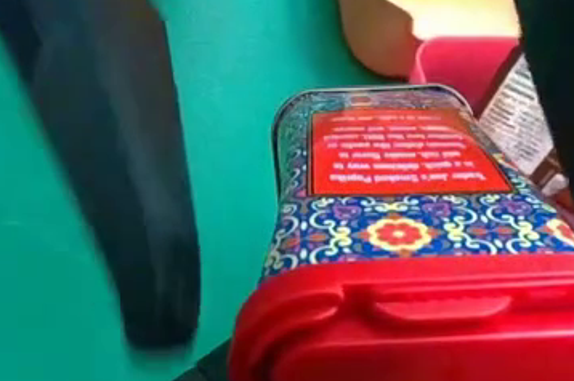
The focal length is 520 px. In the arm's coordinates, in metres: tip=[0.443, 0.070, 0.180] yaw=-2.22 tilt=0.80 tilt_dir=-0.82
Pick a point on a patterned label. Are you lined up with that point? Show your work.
Patterned label: at (353, 218)
Spot straight below the gripper: (410, 324)
Gap right in the picture ≈ -0.019 m
Gap up in the picture ≈ 0.000 m
Picture right, in the arm's axes = (cos(yaw), sin(yaw)) = (cos(-2.22), sin(-2.22)) = (-0.605, -0.797)
Picture up, in the arm's axes = (-sin(yaw), cos(yaw)) = (0.797, -0.605)
Move = gap right × picture right + gap up × picture up = -0.019 × (-0.605, -0.797) + 0.000 × (0.797, -0.605) = (0.011, 0.015) m
Target = tip + move = (0.443, 0.070) + (0.011, 0.015) = (0.454, 0.085) m
Length of the move = √(0.011² + 0.015²) = 0.019 m
Lined up (within 0.02 m)? 0.019 < 0.02, so yes
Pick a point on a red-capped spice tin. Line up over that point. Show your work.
Red-capped spice tin: at (441, 349)
Spot straight below the gripper: (410, 324)
Gap right in the picture ≈ -0.011 m (measured in the arm's xy plane; from this camera angle, the point appears right of the landing spot)
Gap up in the picture ≈ -0.017 m
Picture right, in the arm's axes = (cos(yaw), sin(yaw)) = (cos(-2.22), sin(-2.22)) = (-0.605, -0.797)
Picture up, in the arm's axes = (-sin(yaw), cos(yaw)) = (0.797, -0.605)
Move = gap right × picture right + gap up × picture up = -0.011 × (-0.605, -0.797) + (-0.017) × (0.797, -0.605) = (-0.007, 0.019) m
Target = tip + move = (0.443, 0.070) + (-0.007, 0.019) = (0.436, 0.089) m
Length of the move = √((-0.007)² + 0.019²) = 0.02025 m
Already lined up (within 0.02 m)? 0.02025 ≥ 0.02, so no
